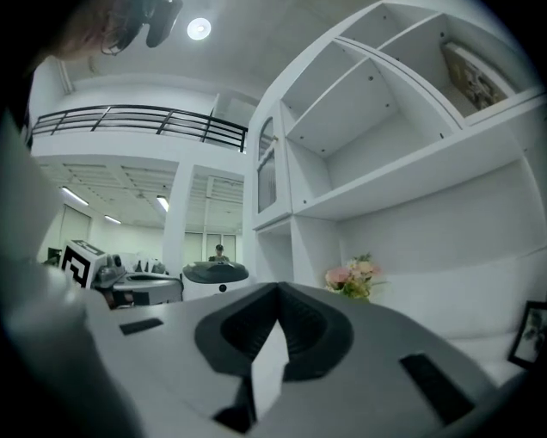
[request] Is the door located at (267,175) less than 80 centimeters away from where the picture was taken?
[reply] yes
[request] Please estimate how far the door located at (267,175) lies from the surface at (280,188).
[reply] 0.192 meters
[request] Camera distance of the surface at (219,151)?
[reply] 1.833 meters
